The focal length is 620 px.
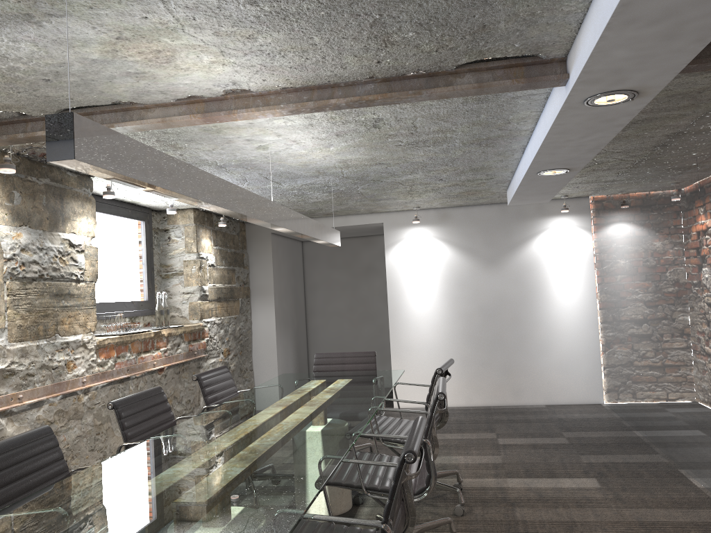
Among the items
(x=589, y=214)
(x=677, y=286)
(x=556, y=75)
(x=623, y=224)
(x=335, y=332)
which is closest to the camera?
(x=556, y=75)

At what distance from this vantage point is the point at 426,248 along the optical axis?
6702 millimetres

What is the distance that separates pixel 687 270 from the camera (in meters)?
3.75

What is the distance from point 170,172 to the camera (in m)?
1.91

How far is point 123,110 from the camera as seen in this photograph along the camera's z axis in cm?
273

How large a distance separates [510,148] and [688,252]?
1.24m

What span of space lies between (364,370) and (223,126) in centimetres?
219

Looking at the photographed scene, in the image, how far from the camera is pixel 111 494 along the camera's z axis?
73.7 inches

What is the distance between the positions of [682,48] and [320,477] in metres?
1.80

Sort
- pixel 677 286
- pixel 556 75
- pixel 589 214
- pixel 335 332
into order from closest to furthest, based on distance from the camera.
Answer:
1. pixel 556 75
2. pixel 677 286
3. pixel 589 214
4. pixel 335 332

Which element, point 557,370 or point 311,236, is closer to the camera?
point 311,236

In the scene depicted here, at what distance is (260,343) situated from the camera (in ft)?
22.9

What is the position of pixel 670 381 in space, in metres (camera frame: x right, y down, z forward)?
(2.15, 0.78, 4.20)

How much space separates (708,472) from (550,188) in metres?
2.25

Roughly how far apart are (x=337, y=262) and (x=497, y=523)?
5255 mm

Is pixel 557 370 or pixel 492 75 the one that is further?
pixel 557 370

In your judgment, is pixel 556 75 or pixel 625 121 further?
pixel 625 121

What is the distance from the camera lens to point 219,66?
2.30 meters

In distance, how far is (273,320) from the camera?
6.97 m

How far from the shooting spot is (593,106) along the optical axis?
2586 millimetres

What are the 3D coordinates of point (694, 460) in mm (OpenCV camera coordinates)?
(2111, 1208, 3832)

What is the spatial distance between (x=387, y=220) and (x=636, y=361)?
9.59 feet

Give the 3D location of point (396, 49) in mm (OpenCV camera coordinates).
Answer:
(149, -784, 2224)
